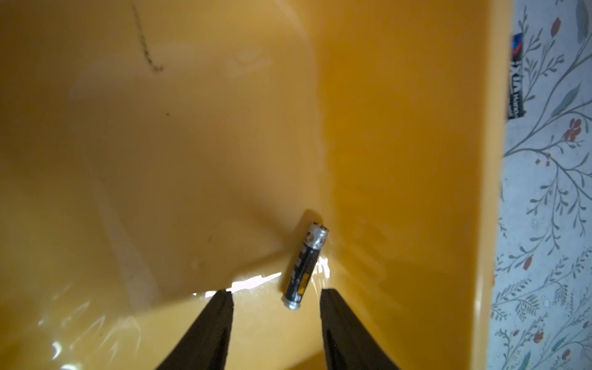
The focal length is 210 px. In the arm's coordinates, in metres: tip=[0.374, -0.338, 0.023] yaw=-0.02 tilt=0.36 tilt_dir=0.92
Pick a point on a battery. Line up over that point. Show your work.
Battery: pixel (317, 233)
Where the gripper would land: (278, 285)
Error right in the picture ≈ 0.018 m
Error up in the picture ≈ 0.026 m
Picture right, in the arm's axes = (cos(yaw), sin(yaw)) = (cos(-0.02), sin(-0.02)) = (1.000, -0.020)
Picture up, in the arm's axes = (-sin(yaw), cos(yaw)) = (0.020, 1.000)
Move = error right × picture right + error up × picture up = 0.018 × (1.000, -0.020) + 0.026 × (0.020, 1.000) = (0.019, 0.026) m
New position = tip + move = (0.374, -0.338) + (0.019, 0.026) = (0.393, -0.312) m
Distance to move = √(0.019² + 0.026²) = 0.032 m
Lined up already (within 0.02 m)? 0.032 ≥ 0.02, so no
